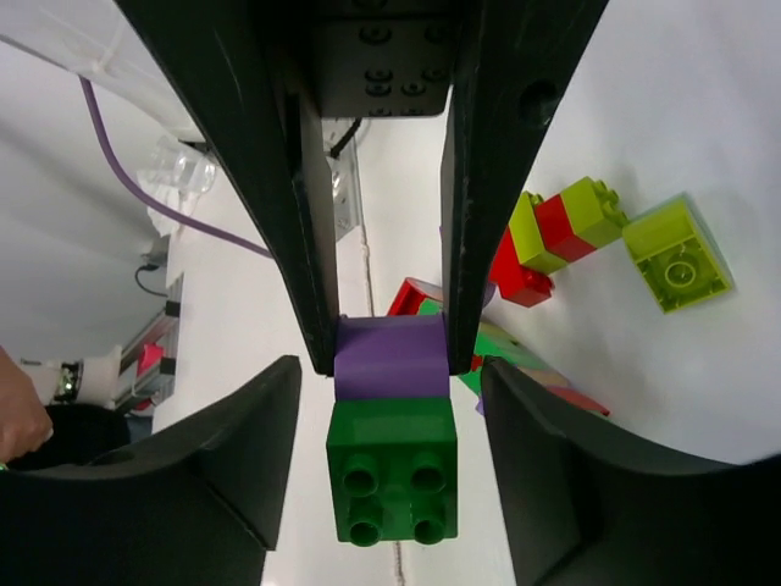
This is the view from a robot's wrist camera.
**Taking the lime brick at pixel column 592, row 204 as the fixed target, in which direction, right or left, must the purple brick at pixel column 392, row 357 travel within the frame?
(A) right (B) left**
(A) right

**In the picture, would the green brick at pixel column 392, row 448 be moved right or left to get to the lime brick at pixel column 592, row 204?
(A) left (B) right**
(B) right

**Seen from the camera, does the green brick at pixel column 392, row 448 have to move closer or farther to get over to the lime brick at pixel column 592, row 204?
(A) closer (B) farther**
(B) farther

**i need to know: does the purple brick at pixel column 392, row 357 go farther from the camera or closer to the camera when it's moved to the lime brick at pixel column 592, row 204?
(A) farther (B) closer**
(A) farther

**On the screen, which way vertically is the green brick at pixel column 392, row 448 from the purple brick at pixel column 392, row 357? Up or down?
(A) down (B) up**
(A) down

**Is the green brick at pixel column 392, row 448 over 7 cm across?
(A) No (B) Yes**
(A) No

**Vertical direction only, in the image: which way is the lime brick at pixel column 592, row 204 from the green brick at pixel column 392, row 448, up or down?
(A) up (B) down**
(A) up

